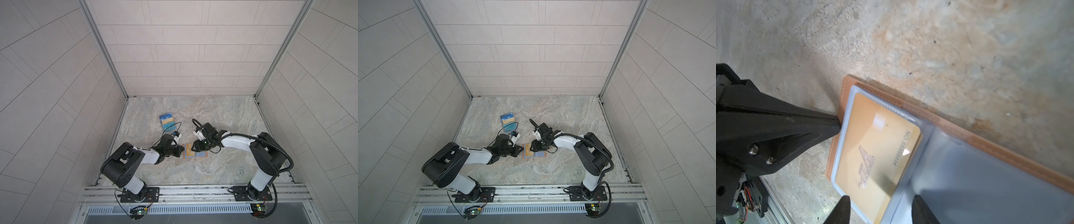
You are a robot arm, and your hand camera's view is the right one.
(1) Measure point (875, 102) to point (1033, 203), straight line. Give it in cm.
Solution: 9.5
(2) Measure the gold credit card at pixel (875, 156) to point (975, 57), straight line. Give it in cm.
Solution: 8.1
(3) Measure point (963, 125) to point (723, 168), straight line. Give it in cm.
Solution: 15.8
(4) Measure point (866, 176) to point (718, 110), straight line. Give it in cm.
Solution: 11.0
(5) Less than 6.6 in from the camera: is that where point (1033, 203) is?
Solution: yes
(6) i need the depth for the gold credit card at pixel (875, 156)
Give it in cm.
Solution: 10.3
